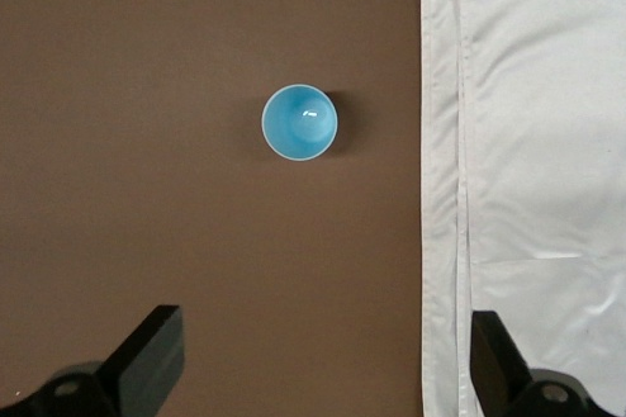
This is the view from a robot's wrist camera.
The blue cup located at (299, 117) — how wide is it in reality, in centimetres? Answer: 8.2 cm.
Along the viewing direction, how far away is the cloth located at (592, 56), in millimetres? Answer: 546 mm.
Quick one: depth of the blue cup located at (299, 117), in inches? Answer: 22.6 in.
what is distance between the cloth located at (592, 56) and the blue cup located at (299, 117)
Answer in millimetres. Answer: 338 mm.
